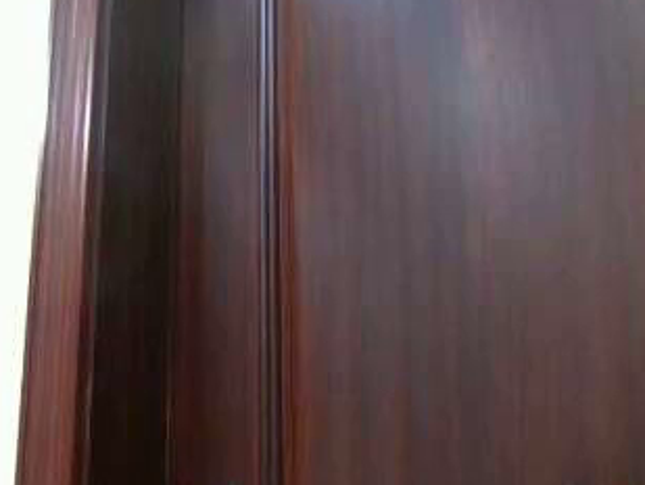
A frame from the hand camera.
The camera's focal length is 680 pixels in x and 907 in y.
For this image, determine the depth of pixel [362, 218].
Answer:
Depth: 0.646m.
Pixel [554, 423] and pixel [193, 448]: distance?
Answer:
Just about 0.362m.
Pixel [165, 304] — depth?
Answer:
Approximately 0.737m.
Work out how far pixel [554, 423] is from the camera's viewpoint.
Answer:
About 0.506m.
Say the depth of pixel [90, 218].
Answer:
About 0.677m.
